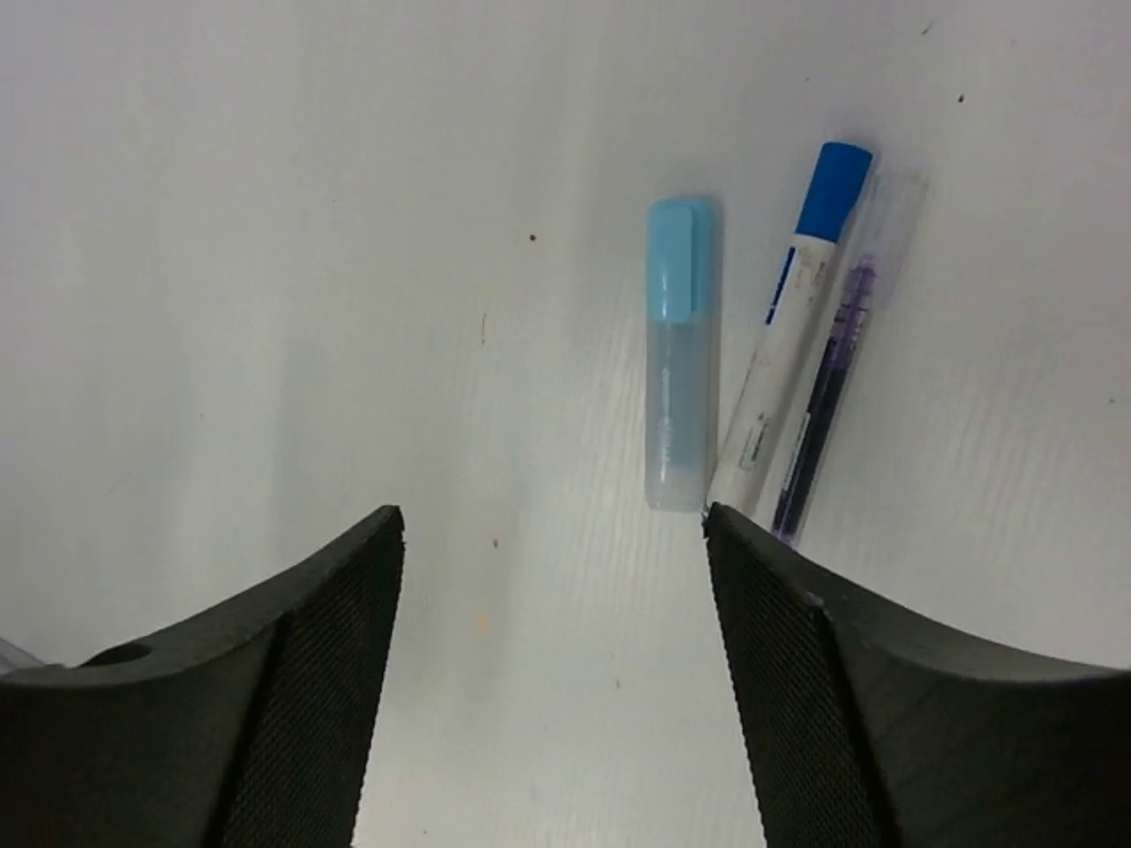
> If the dark purple core were slid straight up to the top edge of the photo, would it still be in the left half?
no
> Would the dark purple core get closer to the centre if the camera's view shifted left?
no
